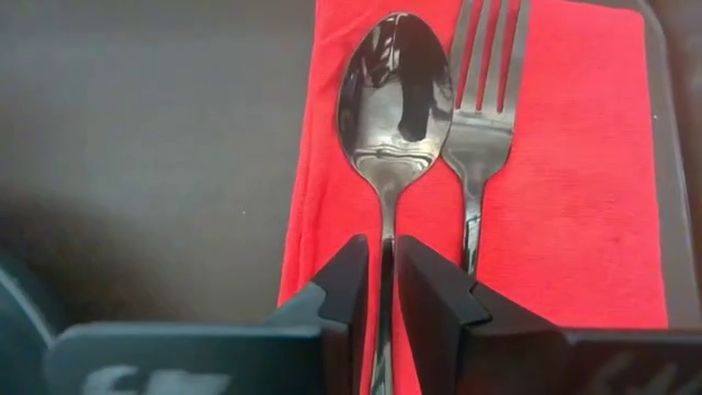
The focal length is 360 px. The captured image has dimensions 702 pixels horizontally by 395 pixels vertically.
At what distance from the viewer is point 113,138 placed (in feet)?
0.453

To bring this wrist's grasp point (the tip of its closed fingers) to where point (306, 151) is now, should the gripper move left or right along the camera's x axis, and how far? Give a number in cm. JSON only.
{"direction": "left", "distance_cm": 2.7}

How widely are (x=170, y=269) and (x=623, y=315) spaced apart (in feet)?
0.511

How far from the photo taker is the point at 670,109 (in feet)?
0.402

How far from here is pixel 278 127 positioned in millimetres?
135

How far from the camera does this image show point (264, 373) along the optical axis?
0.117ft

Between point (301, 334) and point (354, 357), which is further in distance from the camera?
point (354, 357)

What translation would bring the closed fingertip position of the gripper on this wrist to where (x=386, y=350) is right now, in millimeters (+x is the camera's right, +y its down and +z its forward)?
(1, 31, 7)

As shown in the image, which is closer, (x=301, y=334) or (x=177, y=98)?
(x=301, y=334)

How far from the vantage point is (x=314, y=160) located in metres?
0.126

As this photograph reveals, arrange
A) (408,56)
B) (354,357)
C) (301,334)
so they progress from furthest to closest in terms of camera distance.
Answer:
(408,56), (354,357), (301,334)

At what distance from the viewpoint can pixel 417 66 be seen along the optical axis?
126 mm

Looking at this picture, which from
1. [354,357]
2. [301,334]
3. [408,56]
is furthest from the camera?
[408,56]

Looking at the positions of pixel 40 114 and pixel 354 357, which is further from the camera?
pixel 40 114

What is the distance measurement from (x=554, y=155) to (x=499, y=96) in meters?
0.028

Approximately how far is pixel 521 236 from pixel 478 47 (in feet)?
0.224

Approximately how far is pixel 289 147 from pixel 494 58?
0.081 m

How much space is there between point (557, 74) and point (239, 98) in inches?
4.62

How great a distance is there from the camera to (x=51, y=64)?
14.3cm

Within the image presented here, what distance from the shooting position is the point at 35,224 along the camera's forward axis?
0.444 ft

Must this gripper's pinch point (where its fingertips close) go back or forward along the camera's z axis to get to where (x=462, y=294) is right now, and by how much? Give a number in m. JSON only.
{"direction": "back", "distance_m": 0.040}

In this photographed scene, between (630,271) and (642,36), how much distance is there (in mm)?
83

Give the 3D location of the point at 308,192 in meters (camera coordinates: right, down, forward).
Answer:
(-0.015, -0.002, 0.124)

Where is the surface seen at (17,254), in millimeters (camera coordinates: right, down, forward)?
(-127, 22, 134)

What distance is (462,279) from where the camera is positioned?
0.248ft

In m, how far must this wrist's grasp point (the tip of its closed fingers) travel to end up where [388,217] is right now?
0.018

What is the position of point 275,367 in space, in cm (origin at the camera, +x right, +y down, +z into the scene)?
(-0.8, 1.7, 3.5)
